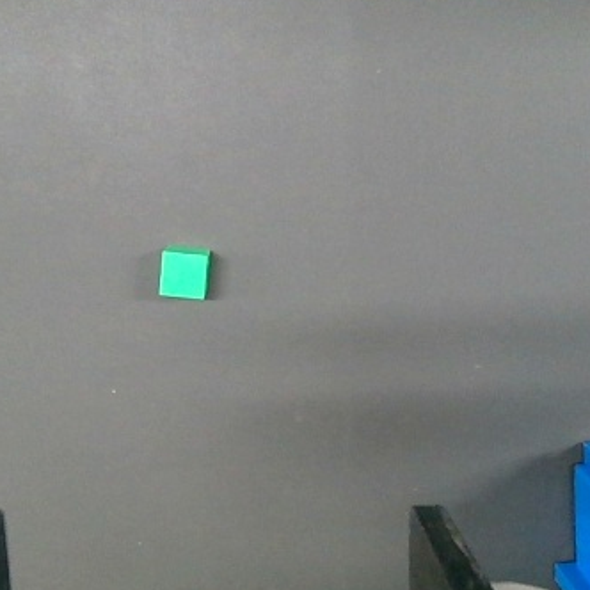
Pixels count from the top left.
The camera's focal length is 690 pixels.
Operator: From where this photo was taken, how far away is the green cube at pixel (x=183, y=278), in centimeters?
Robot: 53.4 centimeters
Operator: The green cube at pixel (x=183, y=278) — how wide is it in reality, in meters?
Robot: 0.037 meters
